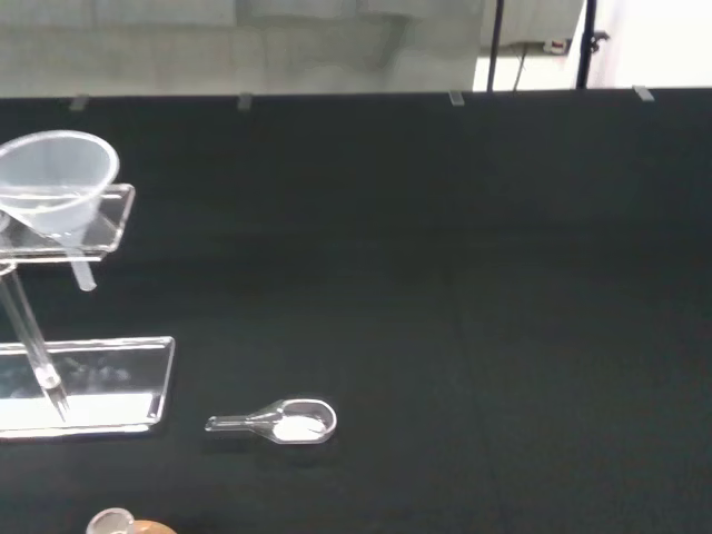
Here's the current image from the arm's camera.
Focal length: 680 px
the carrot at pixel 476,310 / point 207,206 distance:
No carrot in view
pixel of the funnel:
53,180
